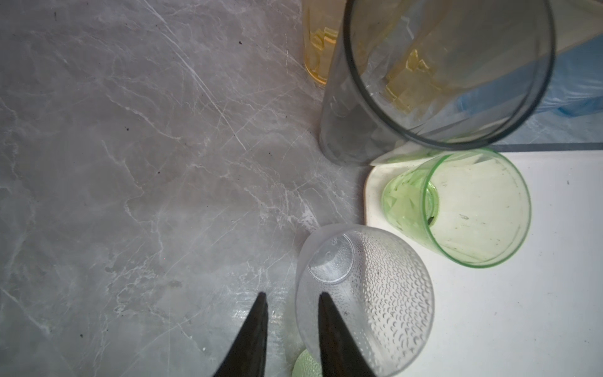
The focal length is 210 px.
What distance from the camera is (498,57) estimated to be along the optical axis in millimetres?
97

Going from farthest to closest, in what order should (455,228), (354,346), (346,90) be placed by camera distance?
(455,228), (346,90), (354,346)

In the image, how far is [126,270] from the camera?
8.03 inches

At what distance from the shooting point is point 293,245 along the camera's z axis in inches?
8.30

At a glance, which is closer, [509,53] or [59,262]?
[509,53]

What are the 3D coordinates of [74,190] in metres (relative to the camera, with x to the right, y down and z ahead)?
(-0.214, 0.006, 0.206)

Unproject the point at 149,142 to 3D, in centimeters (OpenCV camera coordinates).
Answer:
(-14.5, -3.9, 21.1)

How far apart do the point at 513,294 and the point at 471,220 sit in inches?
4.55

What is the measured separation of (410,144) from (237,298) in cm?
19.9

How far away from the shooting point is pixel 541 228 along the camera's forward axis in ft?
0.719

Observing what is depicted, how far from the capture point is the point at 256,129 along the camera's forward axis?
21.6 centimetres

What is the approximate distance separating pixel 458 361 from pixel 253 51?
0.356m

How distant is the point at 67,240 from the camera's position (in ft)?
0.667

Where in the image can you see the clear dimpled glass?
(365, 303)

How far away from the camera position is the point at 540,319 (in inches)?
8.41

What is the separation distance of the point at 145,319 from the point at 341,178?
0.229m

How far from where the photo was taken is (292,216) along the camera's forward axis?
0.212 metres

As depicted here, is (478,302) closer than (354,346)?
No
